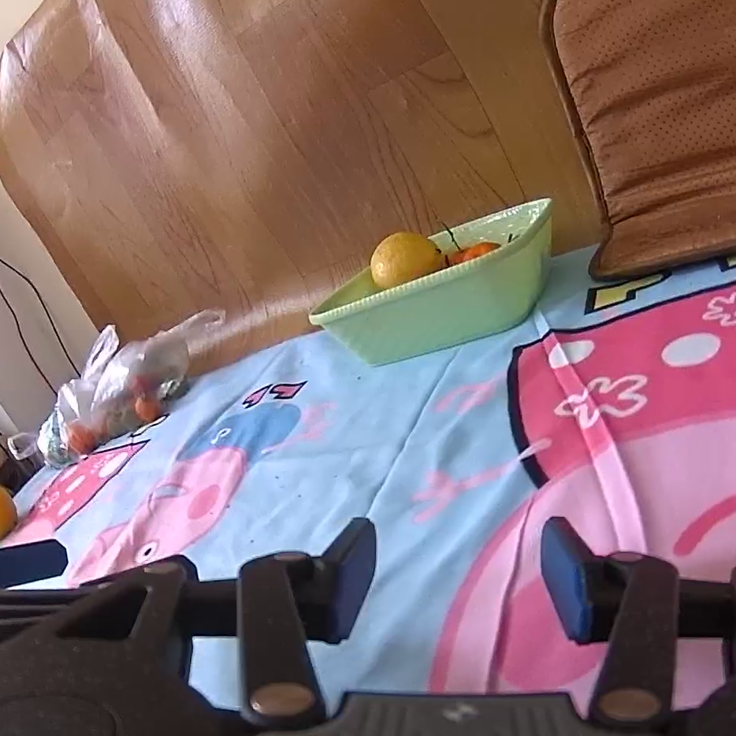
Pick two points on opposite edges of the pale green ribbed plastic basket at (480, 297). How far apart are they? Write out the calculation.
Real size ≈ 16.5 cm
Opposite edges: (326, 329), (548, 255)
Size in pixels = √((548 - 326)² + (329 - 255)²) = 234 px
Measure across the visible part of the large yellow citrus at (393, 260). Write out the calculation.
Real size ≈ 5.8 cm
Opposite edges: (370, 270), (434, 244)
Size in pixels = √((434 - 370)² + (270 - 244)²) = 69 px
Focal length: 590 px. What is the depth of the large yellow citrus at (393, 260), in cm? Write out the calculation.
Depth = focal length · real size / size in pixels = 590 · 5.8 / 69 = 49.6 cm
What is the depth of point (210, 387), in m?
0.605
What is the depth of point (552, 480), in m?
0.229
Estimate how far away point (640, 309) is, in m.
0.322
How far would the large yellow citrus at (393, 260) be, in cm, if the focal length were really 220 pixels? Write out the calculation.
Depth = focal length · real size / size in pixels = 220 · 5.8 / 69 = 18.5 cm
